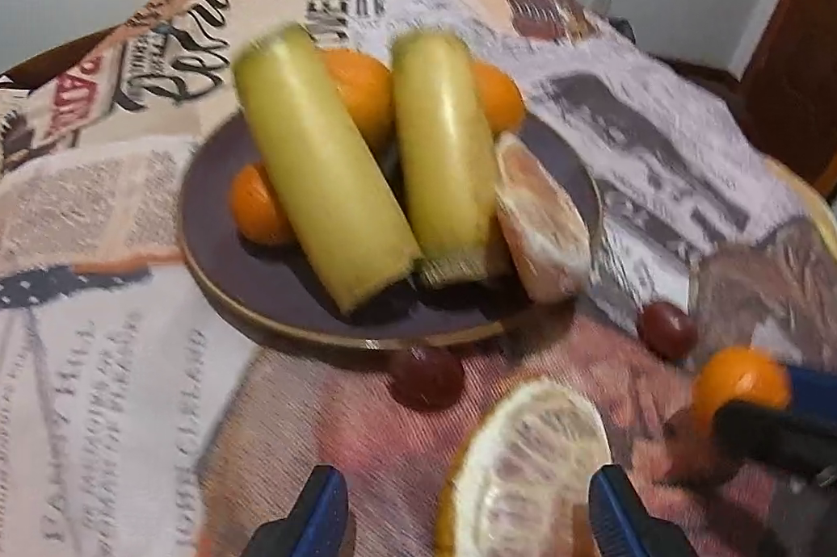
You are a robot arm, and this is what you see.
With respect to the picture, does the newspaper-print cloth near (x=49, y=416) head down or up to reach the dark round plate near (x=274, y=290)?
Up.
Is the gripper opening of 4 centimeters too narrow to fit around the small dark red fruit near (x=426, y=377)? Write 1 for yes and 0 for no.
0
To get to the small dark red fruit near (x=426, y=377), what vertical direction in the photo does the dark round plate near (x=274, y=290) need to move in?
Down.
